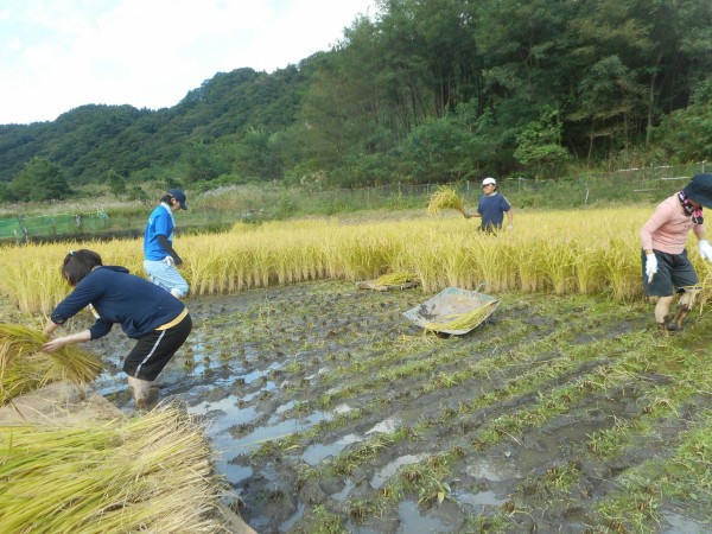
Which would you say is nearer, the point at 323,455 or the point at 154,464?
the point at 154,464

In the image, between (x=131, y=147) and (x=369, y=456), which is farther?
(x=131, y=147)

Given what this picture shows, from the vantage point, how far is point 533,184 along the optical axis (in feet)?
55.2

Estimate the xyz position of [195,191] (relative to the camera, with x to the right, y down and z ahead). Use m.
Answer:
(-12.79, -6.00, 34.06)

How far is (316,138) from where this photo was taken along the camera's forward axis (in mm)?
30047

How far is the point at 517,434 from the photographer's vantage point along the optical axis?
7.75 feet

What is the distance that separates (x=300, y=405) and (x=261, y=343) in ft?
4.98

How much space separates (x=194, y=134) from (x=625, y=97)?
48627mm

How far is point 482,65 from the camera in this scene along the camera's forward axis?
2591 cm

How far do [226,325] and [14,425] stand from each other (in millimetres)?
3319

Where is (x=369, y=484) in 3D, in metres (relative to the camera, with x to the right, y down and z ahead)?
(0.07, 1.04, 2.05)

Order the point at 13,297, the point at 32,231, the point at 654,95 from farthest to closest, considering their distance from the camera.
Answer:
the point at 654,95 > the point at 32,231 > the point at 13,297

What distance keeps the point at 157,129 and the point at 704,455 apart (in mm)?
64061

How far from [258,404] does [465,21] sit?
1065 inches

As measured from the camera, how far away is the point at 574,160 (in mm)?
22578

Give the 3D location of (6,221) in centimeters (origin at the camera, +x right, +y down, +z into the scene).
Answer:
(-1064, -139, 1303)

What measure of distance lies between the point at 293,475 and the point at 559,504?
4.03 ft

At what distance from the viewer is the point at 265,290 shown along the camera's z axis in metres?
7.13

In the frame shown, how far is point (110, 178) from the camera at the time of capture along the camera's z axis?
35688mm

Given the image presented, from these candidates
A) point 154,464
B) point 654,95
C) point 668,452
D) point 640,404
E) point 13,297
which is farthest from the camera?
point 654,95

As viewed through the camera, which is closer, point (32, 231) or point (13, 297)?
point (13, 297)

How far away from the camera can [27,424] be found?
1733 mm

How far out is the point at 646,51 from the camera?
20.0m
